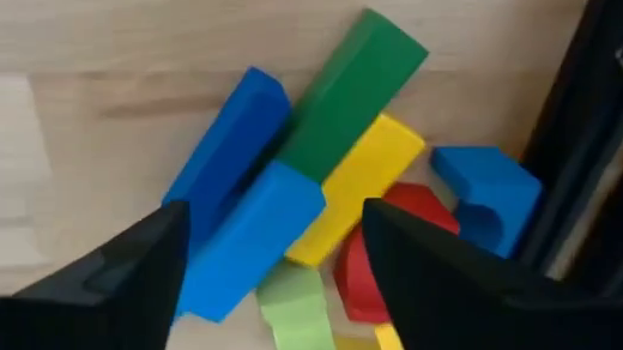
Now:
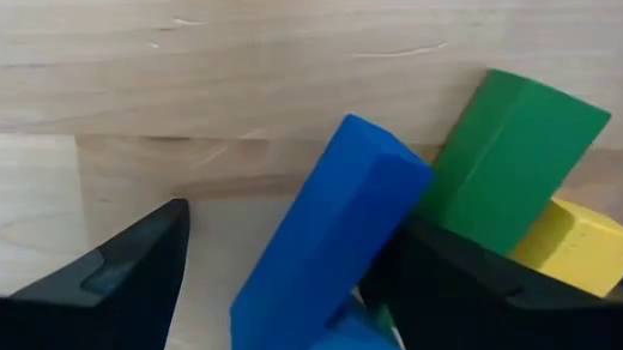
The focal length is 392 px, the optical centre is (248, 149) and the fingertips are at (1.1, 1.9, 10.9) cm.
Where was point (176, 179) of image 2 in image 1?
[106, 103]
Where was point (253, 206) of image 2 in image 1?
[163, 122]
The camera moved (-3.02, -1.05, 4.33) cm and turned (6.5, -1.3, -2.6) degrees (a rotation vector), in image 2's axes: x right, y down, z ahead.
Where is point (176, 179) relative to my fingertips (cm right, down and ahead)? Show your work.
Same point in image 1: (106, 103)
Lens distortion: small
With the camera's turn undone = (106, 103) rotated by (-6.5, 1.3, 2.6) degrees = (118, 142)
Disparity in x = 118 - 176 = -58 px
Pixels from centre = 118 - 248 = -130 px
Depth = (focal length × move right - pixels from centre × move ahead) / disparity = (392 × (-3.02) - (-130) × 4.33) / (-58) = (-1183.84 - (-562.9)) / (-58) = -620.94 / (-58) = 10.7 cm
Right of the camera = (x - centre x) × depth / focal length = (176 - 248) × 10.7 / 392 = -2.0 cm
Down from the camera = (y - centre y) × depth / focal length = (179 - 149) × 10.7 / 392 = 0.8 cm
Offset = (right, down, depth) - fingertips = (-2.0, 0.8, 10.7) - (1.1, 1.9, 10.9) = (-3.1, -1.1, -0.2) cm
Would closing now pinch that exact spot? maybe
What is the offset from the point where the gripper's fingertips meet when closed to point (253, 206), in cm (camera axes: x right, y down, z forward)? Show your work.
Same point in image 1: (163, 122)
Lens distortion: small
With the camera's turn undone = (163, 122) rotated by (-6.5, 1.3, 2.6) degrees = (173, 163)
Disparity in x = 173 - 253 = -80 px
Pixels from centre = 173 - 248 = -75 px
Depth = (focal length × move right - pixels from centre × move ahead) / disparity = (392 × (-3.02) - (-75) × 4.33) / (-80) = (-1183.84 - (-324.75)) / (-80) = -859.09 / (-80) = 10.7 cm
Right of the camera = (x - centre x) × depth / focal length = (253 - 248) × 10.7 / 392 = 0.1 cm
Down from the camera = (y - centre y) × depth / focal length = (206 - 149) × 10.7 / 392 = 1.6 cm
Offset = (right, down, depth) - fingertips = (0.1, 1.6, 10.7) - (1.1, 1.9, 10.9) = (-1.0, -0.3, -0.2) cm
Would closing now pinch that exact spot? yes
